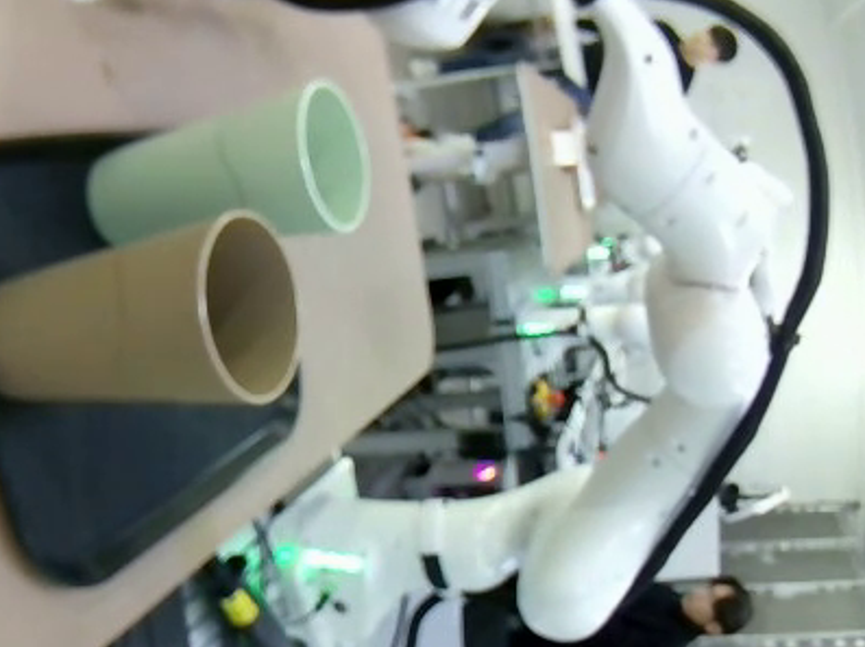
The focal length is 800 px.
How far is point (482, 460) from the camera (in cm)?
274.9
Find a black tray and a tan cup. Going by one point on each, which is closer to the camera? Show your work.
Black tray: pixel (99, 482), depth ≈ 48.0 cm
Tan cup: pixel (173, 319), depth ≈ 31.6 cm
Depths: 31.6 < 48.0
Closer to the camera: tan cup
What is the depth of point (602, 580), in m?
0.775
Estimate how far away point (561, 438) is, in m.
2.404
